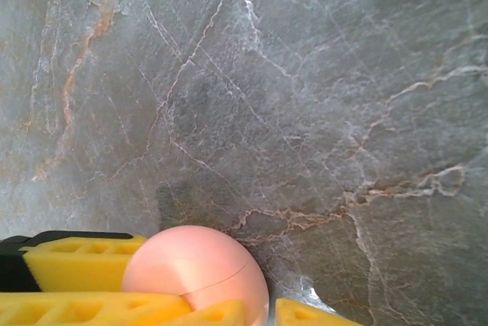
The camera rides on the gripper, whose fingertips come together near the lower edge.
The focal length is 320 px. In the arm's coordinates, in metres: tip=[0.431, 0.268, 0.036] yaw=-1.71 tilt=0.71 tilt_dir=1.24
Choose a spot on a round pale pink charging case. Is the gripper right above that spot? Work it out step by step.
Round pale pink charging case: at (193, 262)
Going straight down, the gripper lands at: (266, 307)
Gap right in the picture: about -0.019 m
Gap up in the picture: about 0.013 m
Picture right, in the arm's axes = (cos(yaw), sin(yaw)) = (cos(-1.71), sin(-1.71)) = (-0.139, -0.990)
Picture up, in the arm's axes = (-sin(yaw), cos(yaw)) = (0.990, -0.139)
Move = gap right * picture right + gap up * picture up = -0.019 * (-0.139, -0.990) + 0.013 * (0.990, -0.139) = (0.016, 0.017) m
Target = tip + move = (0.431, 0.268) + (0.016, 0.017) = (0.447, 0.285) m
Length of the move = sqrt(0.016^2 + 0.017^2) = 0.023 m
Lined up (within 0.02 m)? 0.023 >= 0.02, so no
